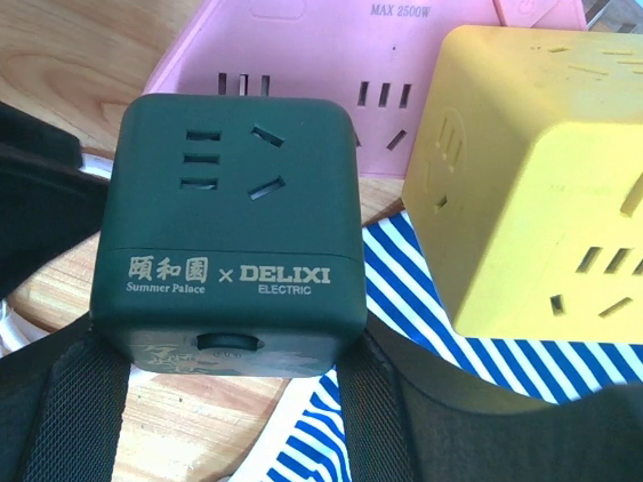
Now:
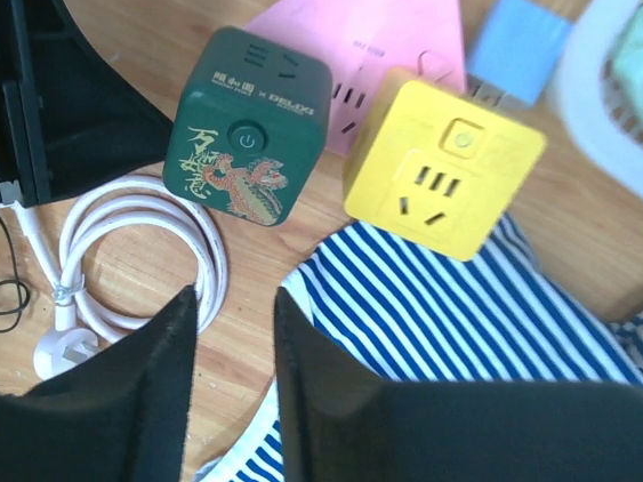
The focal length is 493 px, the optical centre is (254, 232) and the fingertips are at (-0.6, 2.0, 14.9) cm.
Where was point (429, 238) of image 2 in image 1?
[607, 332]
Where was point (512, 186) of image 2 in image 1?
out of view
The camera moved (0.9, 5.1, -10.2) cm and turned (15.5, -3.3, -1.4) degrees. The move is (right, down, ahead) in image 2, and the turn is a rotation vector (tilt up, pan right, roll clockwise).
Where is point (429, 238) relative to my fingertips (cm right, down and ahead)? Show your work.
Same point in image 1: (607, 332)
Lens distortion: small
Without the rotation = (607, 332) rotated by (-15.5, 3.3, 1.4) degrees = (688, 503)
Shift in y = 503 - 238 = 265 px
Pixels from centre = 503 - 232 = 271 px
Depth = (focal length * move down - pixels from centre * move ahead) / shift = (493 * 5.1 - 271 * (-10.2)) / 265 = (2514.3 - (-2764.2)) / 265 = 5278.5 / 265 = 19.9 cm
Right of the camera = (x - centre x) * depth / focal length = (429 - 254) * 19.9 / 493 = 7.1 cm
Down from the camera = (y - centre y) * depth / focal length = (238 - 232) * 19.9 / 493 = 0.2 cm
From the fingertips = (right, down, depth) - fingertips = (7.1, 0.2, 19.9) - (-0.6, 2.0, 14.9) = (7.7, -1.8, 5.0) cm
If I closed now, would that point be between the fingertips? no
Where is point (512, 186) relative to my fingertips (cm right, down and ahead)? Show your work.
Same point in image 1: out of view, so can't triangulate
Estimated depth ~ 19.0 cm
Right of the camera = (x - centre x) * depth / focal length = (512 - 254) * 19.0 / 493 = 9.9 cm
Down from the camera = (y - centre y) * depth / focal length = (186 - 232) * 19.0 / 493 = -1.8 cm
From the fingertips = (right, down, depth) - fingertips = (9.9, -1.8, 19.0) - (-0.6, 2.0, 14.9) = (10.5, -3.8, 4.1) cm
If I closed now, would that point be between the fingertips? no
